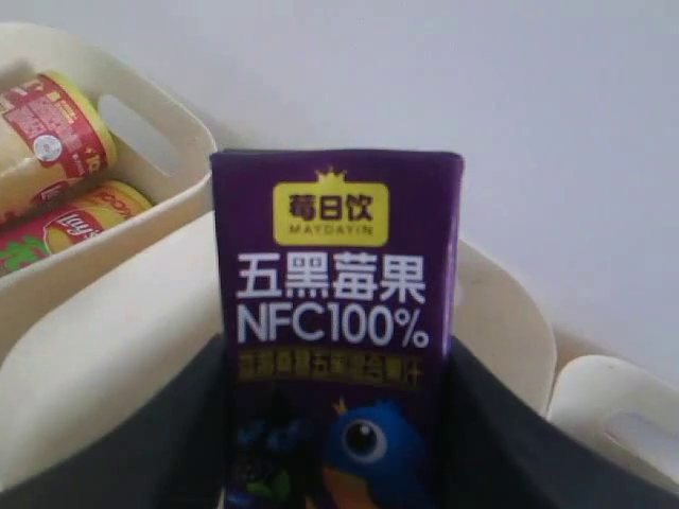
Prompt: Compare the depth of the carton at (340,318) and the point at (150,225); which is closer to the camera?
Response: the carton at (340,318)

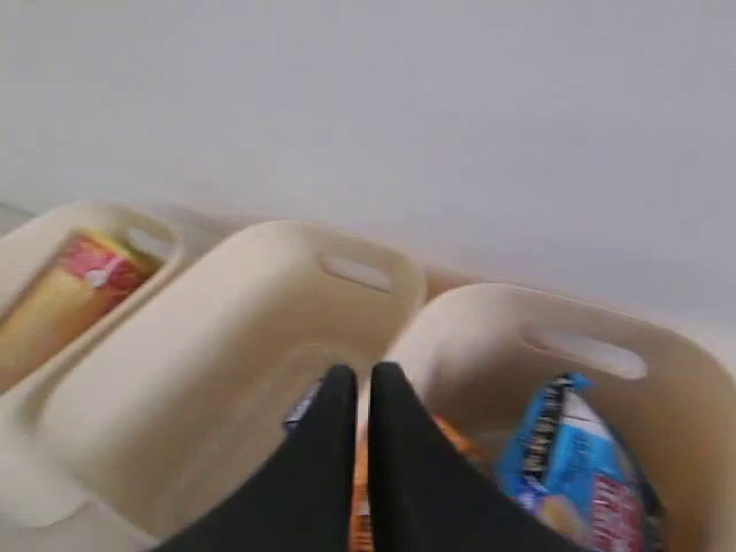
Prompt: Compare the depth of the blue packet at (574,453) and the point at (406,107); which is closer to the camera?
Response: the blue packet at (574,453)

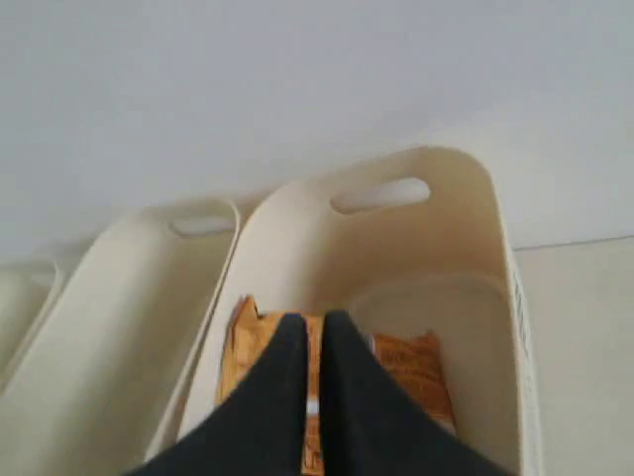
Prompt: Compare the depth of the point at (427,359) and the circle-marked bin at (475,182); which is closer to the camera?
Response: the circle-marked bin at (475,182)

